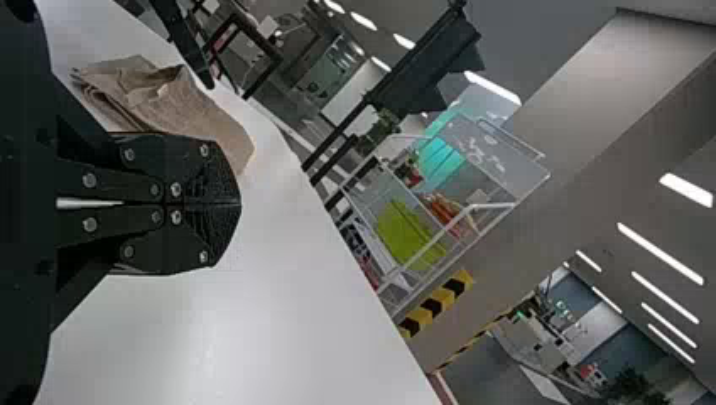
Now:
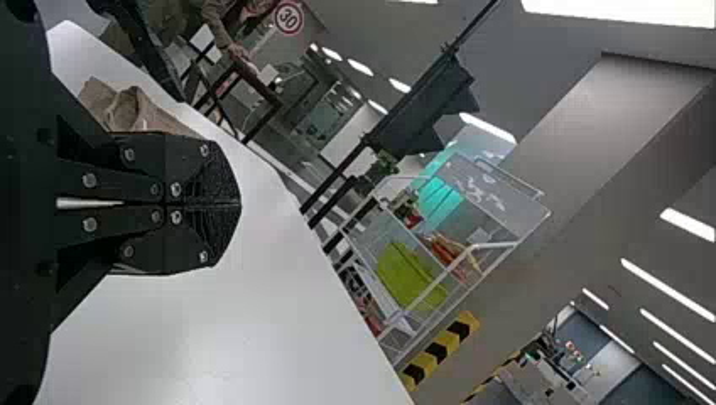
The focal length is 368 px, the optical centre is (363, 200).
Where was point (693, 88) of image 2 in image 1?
[707, 48]
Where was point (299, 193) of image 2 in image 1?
[300, 151]
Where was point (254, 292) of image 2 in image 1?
[257, 241]
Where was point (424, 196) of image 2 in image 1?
[425, 156]
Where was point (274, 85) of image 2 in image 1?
[274, 38]
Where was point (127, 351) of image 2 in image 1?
[143, 287]
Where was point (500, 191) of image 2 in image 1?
[501, 152]
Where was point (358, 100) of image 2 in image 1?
[361, 56]
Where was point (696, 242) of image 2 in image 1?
[695, 208]
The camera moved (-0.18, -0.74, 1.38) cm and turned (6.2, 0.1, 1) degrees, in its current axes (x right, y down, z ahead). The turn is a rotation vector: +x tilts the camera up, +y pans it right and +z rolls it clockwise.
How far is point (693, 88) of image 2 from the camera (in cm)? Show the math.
In image 1: (707, 48)
Lens distortion: small
Corrected for the turn = (707, 48) rotated by (-6.2, -0.1, -1) degrees = (690, 87)
Disparity in x = 690 - 693 = -3 px, too small to triangulate
Depth by eye: about 201.8 cm
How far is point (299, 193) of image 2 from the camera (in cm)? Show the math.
In image 1: (300, 151)
Lens distortion: small
Corrected for the turn = (300, 151) rotated by (-6.2, -0.1, -1) degrees = (299, 192)
Disparity in y = 192 - 193 = -1 px, too small to triangulate
Depth by eye: about 573.6 cm
